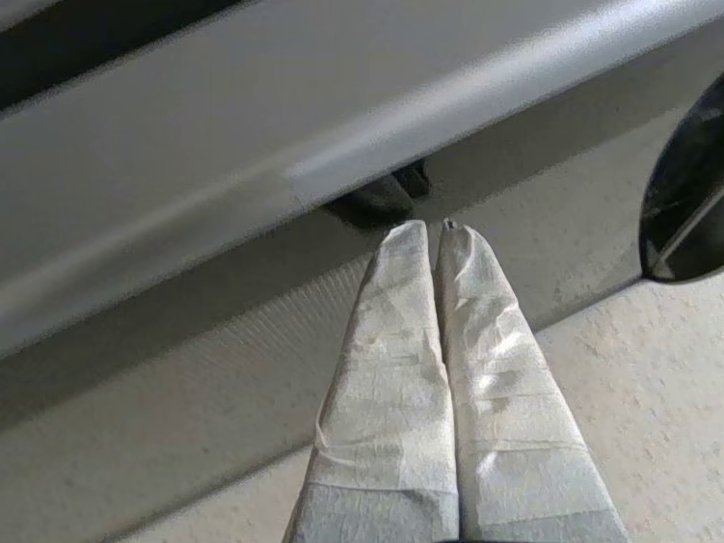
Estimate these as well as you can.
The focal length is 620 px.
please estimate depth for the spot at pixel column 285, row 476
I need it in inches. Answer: 13.5
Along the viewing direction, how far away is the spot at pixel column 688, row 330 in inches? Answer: 13.7
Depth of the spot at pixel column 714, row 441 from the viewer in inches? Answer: 12.8
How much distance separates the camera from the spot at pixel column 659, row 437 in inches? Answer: 13.0
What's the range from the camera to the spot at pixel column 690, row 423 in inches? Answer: 13.0
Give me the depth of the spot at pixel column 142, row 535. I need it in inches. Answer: 13.5
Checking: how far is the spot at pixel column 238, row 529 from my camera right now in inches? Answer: 13.3
